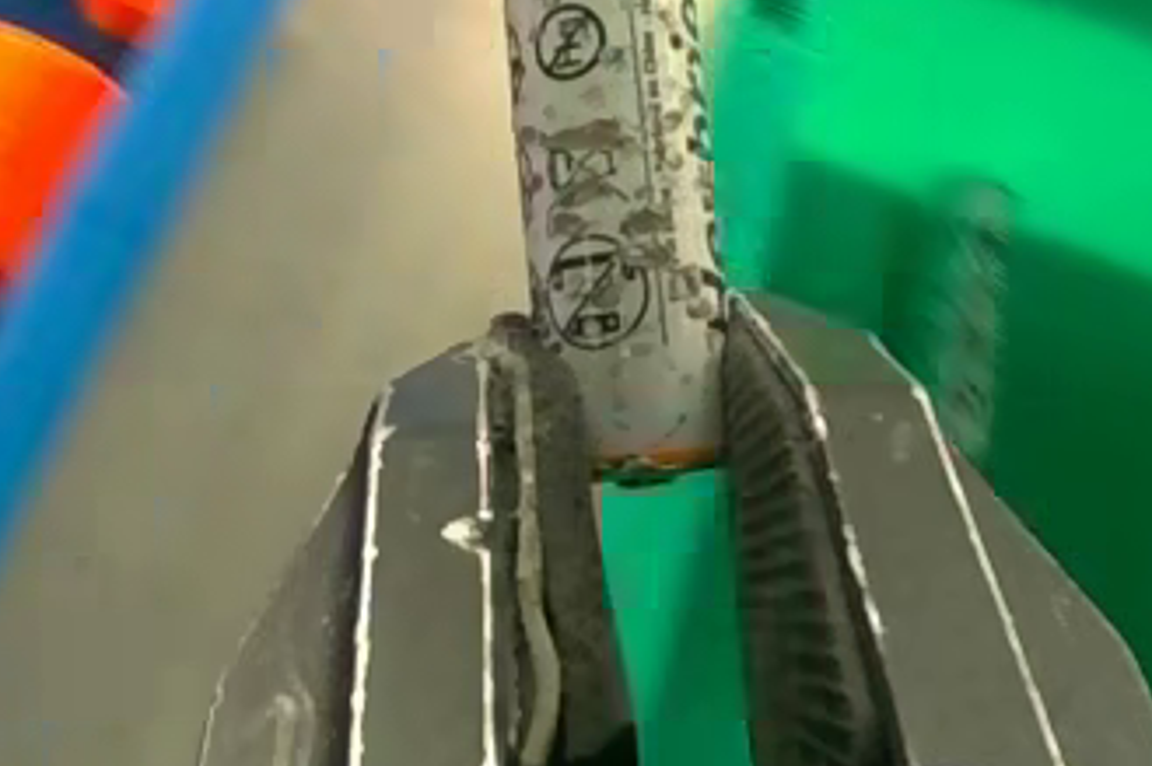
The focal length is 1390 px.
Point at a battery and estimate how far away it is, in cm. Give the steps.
Location: (604, 5)
Edge pixels: (516, 153), (704, 134)
Size in the image = sqrt((704 - 516)**2 + (153 - 134)**2) = 189 px
True size ~ 1.3 cm
Depth = focal length * true size / size in the image = 1390 * 1.3 / 189 = 9.6 cm
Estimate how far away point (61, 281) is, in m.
0.159
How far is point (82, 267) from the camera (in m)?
0.161
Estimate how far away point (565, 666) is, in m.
0.064
